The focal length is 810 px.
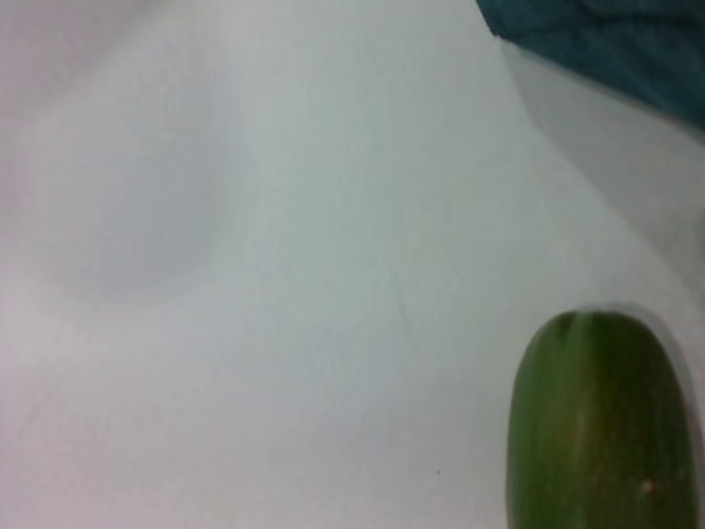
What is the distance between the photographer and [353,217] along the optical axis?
0.784ft

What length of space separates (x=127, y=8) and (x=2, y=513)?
161 mm

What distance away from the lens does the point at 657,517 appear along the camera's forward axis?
0.595 feet

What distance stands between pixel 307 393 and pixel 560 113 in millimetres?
108

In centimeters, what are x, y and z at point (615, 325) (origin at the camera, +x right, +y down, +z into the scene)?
(6.4, 1.5, 19.7)

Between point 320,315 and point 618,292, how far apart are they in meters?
0.084

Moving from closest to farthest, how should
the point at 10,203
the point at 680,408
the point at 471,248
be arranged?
1. the point at 680,408
2. the point at 471,248
3. the point at 10,203

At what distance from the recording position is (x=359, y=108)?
0.793 ft

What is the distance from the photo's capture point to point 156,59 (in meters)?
0.260

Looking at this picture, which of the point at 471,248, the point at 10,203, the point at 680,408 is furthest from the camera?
the point at 10,203

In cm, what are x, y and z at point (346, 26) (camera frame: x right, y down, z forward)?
(-0.2, -7.2, 24.5)

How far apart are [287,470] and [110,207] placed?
0.322ft

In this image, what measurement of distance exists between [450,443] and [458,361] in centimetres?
2.3

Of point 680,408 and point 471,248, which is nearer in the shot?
point 680,408

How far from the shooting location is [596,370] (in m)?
0.190

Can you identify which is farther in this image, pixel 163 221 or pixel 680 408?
pixel 163 221

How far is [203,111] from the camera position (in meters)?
0.255

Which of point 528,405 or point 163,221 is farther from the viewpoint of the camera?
point 163,221

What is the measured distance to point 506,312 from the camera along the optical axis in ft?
0.739

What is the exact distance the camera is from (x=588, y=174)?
0.733ft

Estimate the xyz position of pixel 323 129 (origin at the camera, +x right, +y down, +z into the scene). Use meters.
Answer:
(-0.009, -0.040, 0.244)

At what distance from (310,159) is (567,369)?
9.9cm

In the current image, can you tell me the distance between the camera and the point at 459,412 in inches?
8.90
